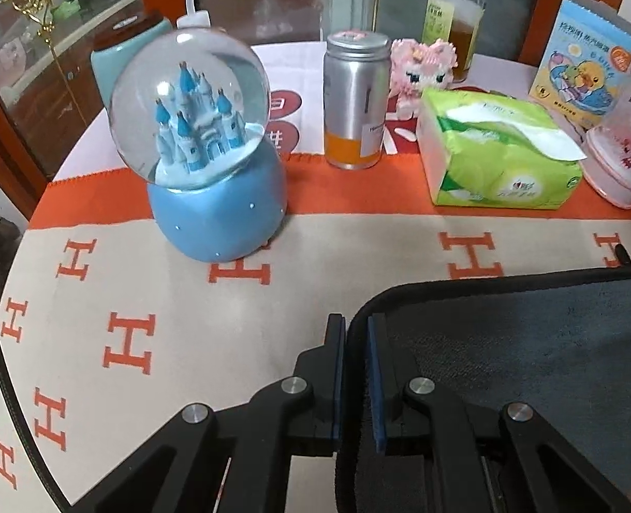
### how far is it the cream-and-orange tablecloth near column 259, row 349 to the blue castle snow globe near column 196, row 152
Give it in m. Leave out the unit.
0.126

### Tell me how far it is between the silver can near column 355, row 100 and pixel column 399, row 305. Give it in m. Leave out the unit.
0.153

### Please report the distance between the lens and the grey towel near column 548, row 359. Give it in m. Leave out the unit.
0.167

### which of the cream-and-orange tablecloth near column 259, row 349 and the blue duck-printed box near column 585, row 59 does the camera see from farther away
blue duck-printed box

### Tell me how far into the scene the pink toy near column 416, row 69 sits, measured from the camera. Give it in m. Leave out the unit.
0.268

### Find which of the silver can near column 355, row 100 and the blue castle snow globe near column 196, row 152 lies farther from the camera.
silver can

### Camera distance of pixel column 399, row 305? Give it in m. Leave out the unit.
0.201

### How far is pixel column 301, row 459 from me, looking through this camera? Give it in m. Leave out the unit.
0.161

